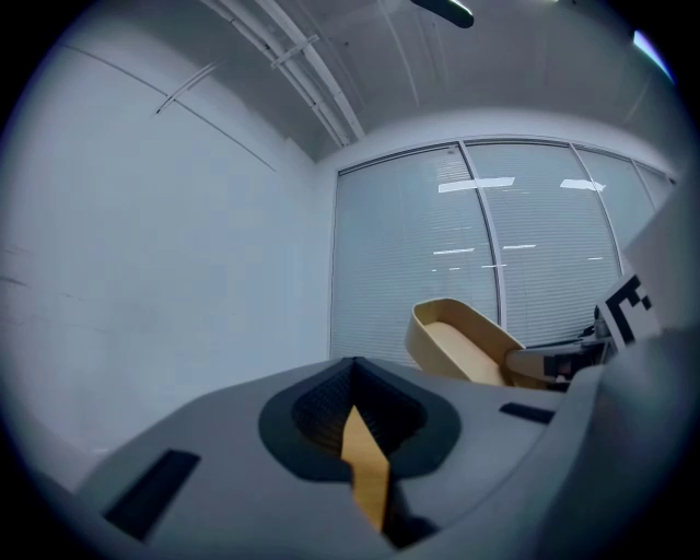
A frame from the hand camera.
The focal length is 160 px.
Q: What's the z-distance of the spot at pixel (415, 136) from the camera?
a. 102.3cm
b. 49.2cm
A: a.
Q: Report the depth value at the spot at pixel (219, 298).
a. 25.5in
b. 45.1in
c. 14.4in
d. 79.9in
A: a.
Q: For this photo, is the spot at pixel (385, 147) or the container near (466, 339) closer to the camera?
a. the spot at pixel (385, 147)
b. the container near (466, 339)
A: b.
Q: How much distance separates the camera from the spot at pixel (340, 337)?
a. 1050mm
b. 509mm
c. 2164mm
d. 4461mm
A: a.
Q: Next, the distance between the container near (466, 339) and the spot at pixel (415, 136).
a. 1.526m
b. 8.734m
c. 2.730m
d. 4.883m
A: a.
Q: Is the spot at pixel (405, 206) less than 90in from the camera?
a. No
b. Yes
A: b.
